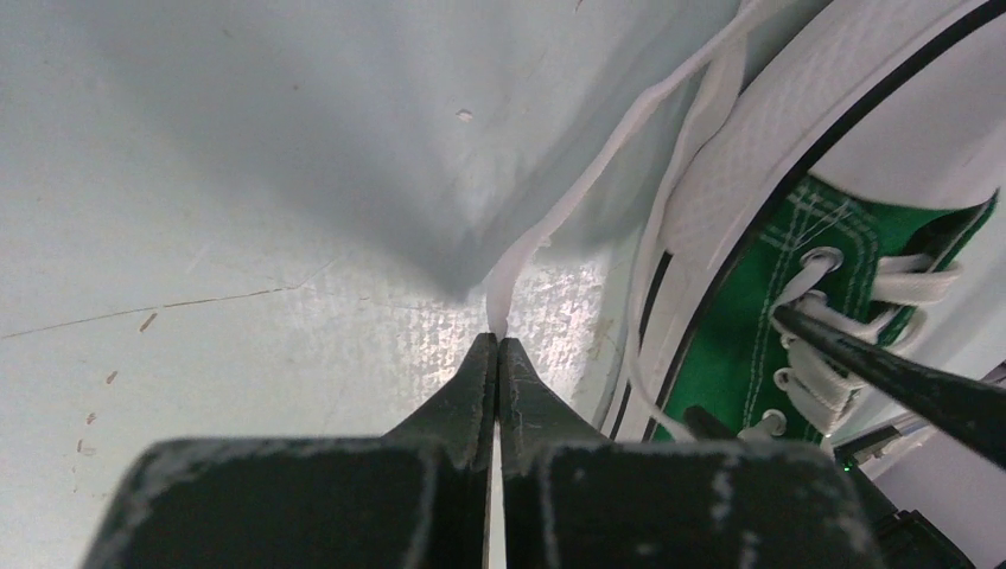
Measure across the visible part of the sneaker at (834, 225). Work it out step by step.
Physical size ≈ 8.1 cm
Opposite edges: (673, 191), (958, 251)
Apparent size = sqrt((958 - 673)^2 + (251 - 191)^2) = 291 px
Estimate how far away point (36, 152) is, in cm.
8.3
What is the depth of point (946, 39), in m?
0.106
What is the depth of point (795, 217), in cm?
13.2
